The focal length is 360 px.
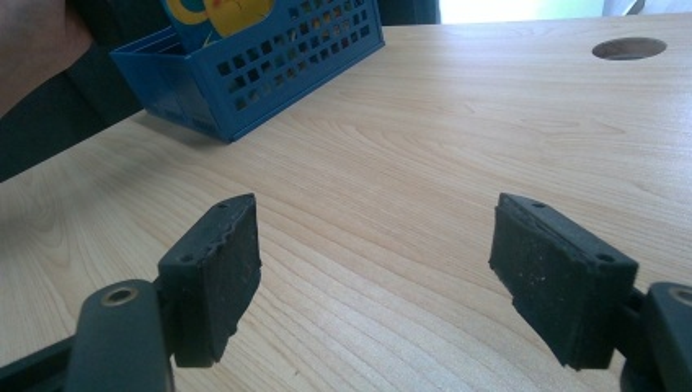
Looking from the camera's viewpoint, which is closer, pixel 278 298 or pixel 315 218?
pixel 278 298

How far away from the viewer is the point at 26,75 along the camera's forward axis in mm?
278

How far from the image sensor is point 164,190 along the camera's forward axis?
319 mm

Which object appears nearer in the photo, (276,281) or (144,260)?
(276,281)

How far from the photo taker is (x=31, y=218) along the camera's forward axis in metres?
0.348

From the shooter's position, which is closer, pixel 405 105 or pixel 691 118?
pixel 691 118

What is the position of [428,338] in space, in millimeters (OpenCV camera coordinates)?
(36, 62, 152)

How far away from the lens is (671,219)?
6.54 inches

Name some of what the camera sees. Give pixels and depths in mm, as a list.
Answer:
- basket (270, 74): 369 mm

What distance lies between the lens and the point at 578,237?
0.072 m

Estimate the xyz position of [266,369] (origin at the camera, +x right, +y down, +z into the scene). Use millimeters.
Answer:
(-35, 79, 159)

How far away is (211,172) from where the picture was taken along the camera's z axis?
1.061 ft

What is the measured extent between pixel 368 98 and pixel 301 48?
0.103 meters

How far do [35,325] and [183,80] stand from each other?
0.230m

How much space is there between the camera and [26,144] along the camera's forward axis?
3.159ft

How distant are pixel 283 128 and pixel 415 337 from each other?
0.257m

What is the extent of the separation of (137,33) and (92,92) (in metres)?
0.228

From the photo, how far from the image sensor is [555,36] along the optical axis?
0.360 metres
